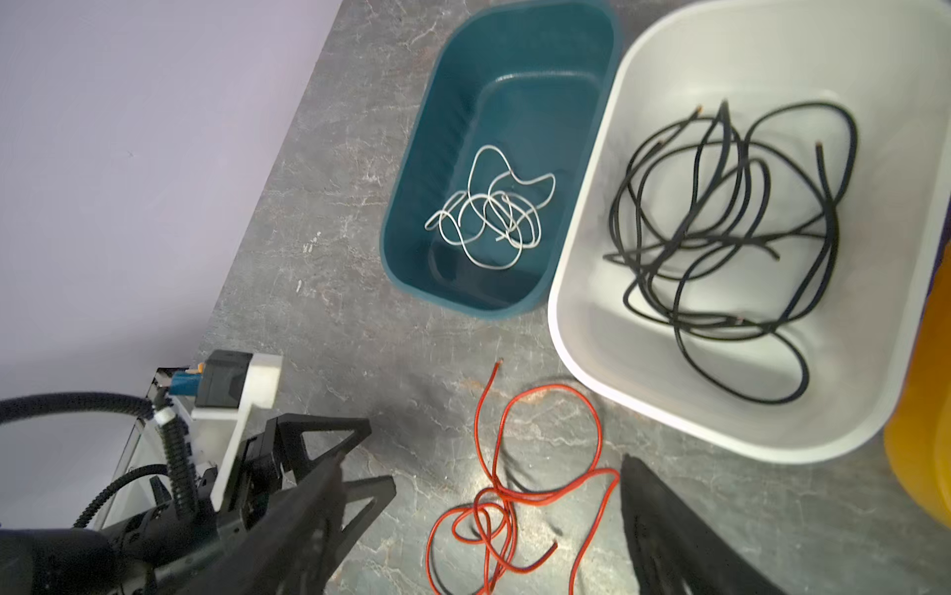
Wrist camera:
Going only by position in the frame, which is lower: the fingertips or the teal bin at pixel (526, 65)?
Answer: The fingertips are lower in the frame.
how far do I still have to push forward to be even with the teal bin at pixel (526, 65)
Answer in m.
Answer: 0.317 metres more.
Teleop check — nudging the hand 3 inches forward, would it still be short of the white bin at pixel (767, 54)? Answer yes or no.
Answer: Yes
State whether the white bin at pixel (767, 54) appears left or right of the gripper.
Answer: The white bin at pixel (767, 54)? right.
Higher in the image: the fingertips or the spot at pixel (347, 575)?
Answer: The fingertips are higher in the image.
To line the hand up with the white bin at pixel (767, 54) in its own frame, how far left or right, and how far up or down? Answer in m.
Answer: Move the gripper 0.194 metres to the right and 0.117 metres up.
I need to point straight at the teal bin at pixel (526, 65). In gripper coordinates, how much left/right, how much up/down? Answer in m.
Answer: Aligning the claw with the teal bin at pixel (526, 65) in the gripper's frame takes 0.049 metres to the right and 0.121 metres up.
